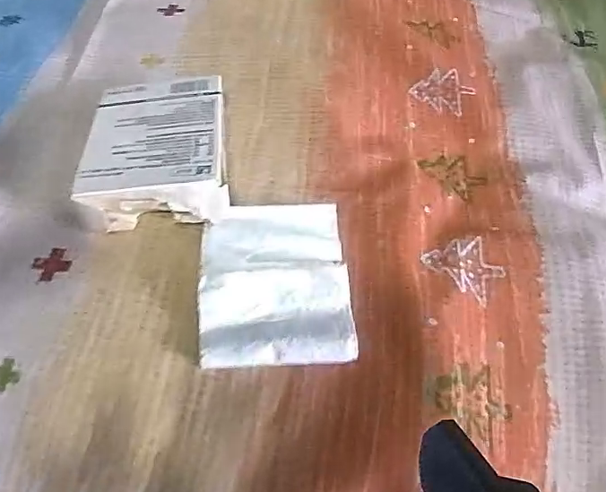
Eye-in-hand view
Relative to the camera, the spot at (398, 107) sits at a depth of 32.1 centimetres.
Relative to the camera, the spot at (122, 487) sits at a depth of 18.0 centimetres.
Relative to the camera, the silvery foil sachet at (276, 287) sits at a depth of 22.4 centimetres.
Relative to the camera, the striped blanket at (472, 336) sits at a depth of 22.9 centimetres.
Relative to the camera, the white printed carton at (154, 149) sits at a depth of 25.4 centimetres.
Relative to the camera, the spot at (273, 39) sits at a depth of 35.5 centimetres.
